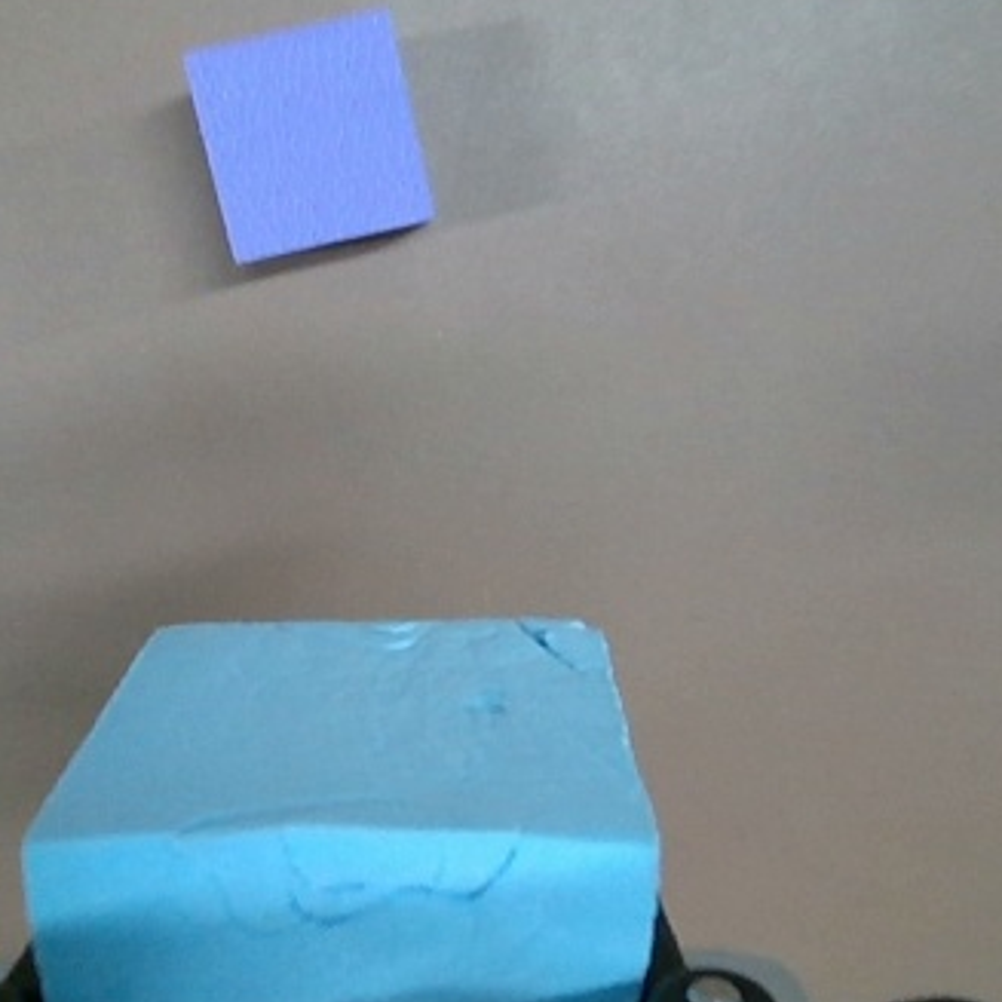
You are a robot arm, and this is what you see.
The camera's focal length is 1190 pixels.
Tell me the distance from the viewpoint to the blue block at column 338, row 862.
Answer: It's 11.2 cm away.
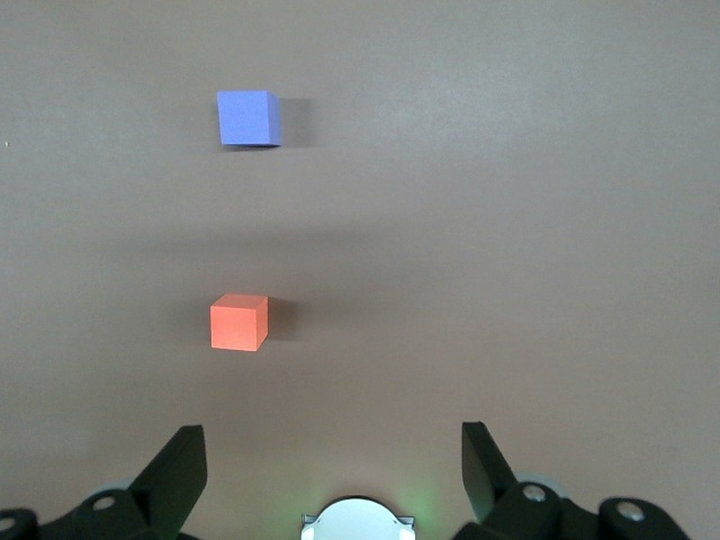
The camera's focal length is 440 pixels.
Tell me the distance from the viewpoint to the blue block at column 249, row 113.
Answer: It's 50.5 cm away.
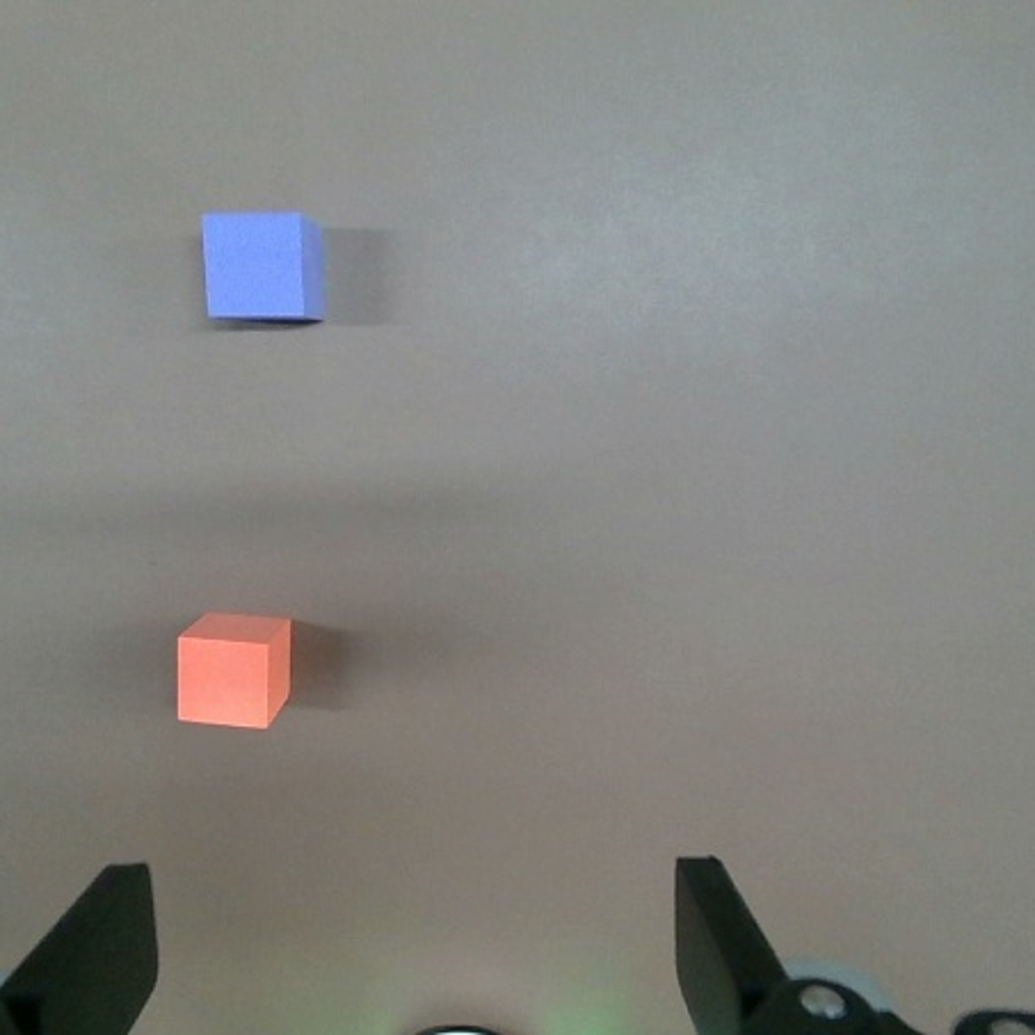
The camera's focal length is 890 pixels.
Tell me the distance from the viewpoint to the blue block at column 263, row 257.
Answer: It's 52.2 cm away.
